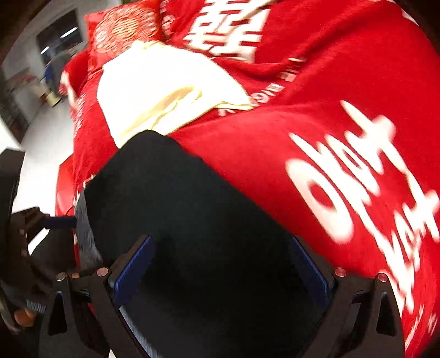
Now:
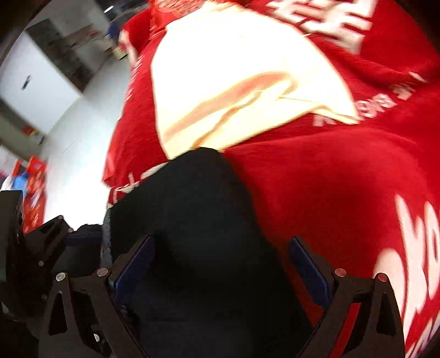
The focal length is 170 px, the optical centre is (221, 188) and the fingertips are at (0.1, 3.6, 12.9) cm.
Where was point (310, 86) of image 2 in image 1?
[213, 92]
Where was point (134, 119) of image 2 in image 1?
[89, 138]
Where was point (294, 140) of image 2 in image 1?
[204, 124]
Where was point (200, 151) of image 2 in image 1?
[145, 131]
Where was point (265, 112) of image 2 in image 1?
[183, 113]
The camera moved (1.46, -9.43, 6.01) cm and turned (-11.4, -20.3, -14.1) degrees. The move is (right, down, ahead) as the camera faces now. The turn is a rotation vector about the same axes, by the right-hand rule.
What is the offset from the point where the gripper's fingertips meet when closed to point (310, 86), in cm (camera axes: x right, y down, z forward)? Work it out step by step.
Match in image 1: (213, 92)
Lens distortion: too large to triangulate
Depth by eye ≈ 17.6 cm
Right of the camera ≈ 12.0 cm
Down from the camera ≈ -13.7 cm
From the fingertips = (right, down, depth) - fingertips = (12.0, -13.7, 17.6) - (0.1, 3.6, 12.9) = (11.9, -17.3, 4.7) cm
Between the fingers? no
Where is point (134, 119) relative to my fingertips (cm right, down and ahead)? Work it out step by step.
Match in image 1: (89, 138)
Lens distortion: too large to triangulate
Depth by eye ≈ 24.0 cm
Right of the camera ≈ -14.6 cm
Down from the camera ≈ -11.6 cm
From the fingertips = (right, down, depth) - fingertips = (-14.6, -11.6, 24.0) - (0.1, 3.6, 12.9) = (-14.7, -15.2, 11.1) cm
Between the fingers? no
